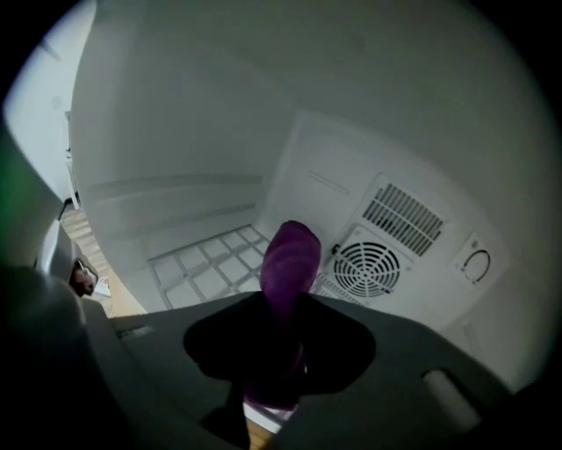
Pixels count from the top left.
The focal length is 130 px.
Input: What's the distance to pixel column 222, row 197 from the camera position? Reply in plain English.
Output: Roughly 0.137 meters.
Input: What's the distance to the round fan grille at pixel column 377, row 269 from the camera position? Reply in plain English.
Output: Roughly 0.128 meters.
Input: What's the distance to the purple cloth at pixel column 290, row 259 from the camera position? Reply in plain English.
Output: Roughly 0.108 meters.
Input: What's the distance to pixel column 357, row 208 from the camera position? Reply in plain English.
Output: Roughly 0.138 meters.
Input: What's the distance to pixel column 194, row 152 from the camera position? Reply in plain English.
Output: Roughly 0.087 meters.
Input: What's the distance to pixel column 283, row 180 from the camera position? Reply in plain English.
Output: Roughly 0.174 meters.
Input: Which has the lower depth value, pixel column 349, row 153 or pixel column 327, row 178? Reply in plain English.
Output: The closer one is pixel column 349, row 153.
